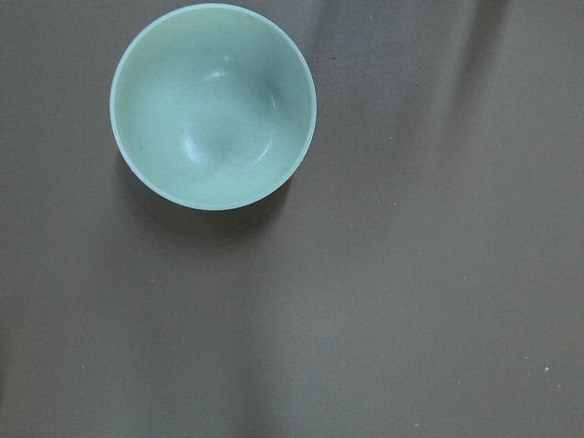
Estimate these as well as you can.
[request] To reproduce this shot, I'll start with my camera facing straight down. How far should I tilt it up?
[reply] roughly 2°
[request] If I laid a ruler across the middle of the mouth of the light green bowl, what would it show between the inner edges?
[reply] roughly 0.127 m
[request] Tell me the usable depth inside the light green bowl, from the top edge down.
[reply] roughly 0.051 m
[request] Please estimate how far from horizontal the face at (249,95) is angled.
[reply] roughly 11°
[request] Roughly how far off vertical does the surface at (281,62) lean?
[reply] roughly 24°
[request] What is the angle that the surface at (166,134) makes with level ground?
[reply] roughly 35°
